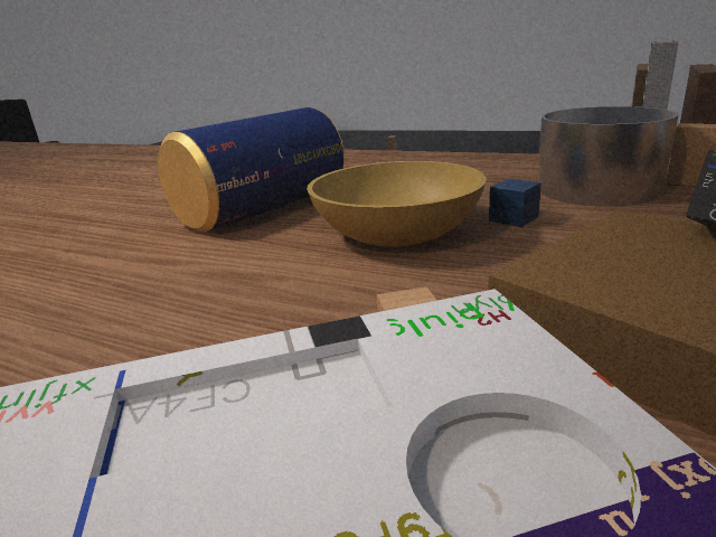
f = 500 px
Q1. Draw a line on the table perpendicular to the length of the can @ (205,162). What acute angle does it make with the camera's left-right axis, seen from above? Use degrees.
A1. 44

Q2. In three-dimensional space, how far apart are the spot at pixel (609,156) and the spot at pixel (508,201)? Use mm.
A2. 73

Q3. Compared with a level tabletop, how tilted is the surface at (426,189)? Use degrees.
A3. 53

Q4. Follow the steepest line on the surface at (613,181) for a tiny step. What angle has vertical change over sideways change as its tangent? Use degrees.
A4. 87

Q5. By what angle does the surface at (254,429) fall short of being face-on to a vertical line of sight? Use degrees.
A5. 0

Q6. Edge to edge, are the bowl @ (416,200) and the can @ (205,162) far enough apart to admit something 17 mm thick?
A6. yes

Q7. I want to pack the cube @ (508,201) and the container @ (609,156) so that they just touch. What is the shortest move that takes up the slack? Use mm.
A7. 36

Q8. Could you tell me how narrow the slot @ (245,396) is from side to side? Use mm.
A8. 30

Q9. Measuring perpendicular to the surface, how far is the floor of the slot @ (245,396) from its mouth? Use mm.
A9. 4

